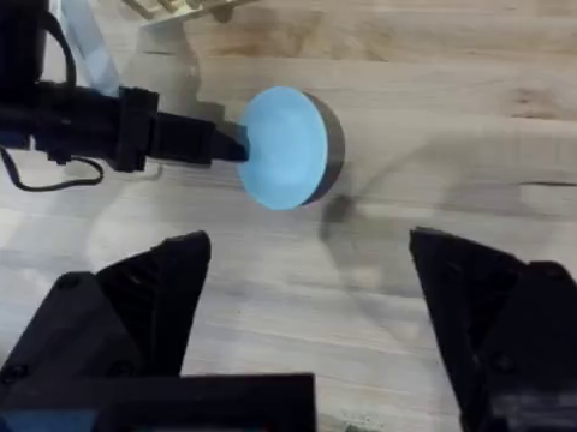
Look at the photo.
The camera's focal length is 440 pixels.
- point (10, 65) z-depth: 12 in
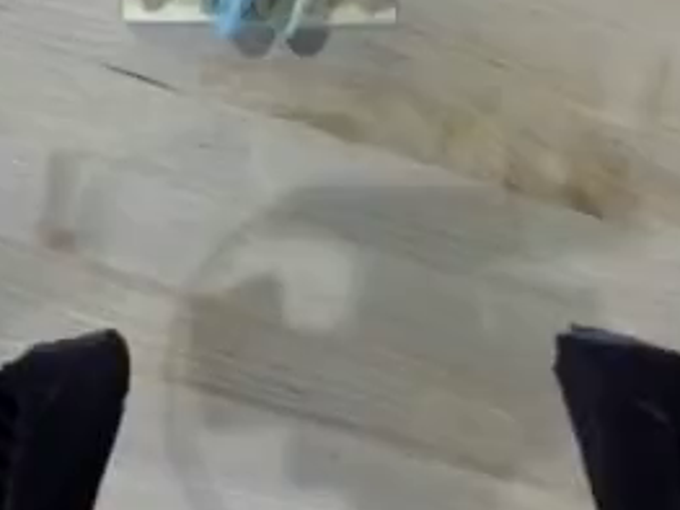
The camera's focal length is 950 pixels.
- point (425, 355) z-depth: 18 in
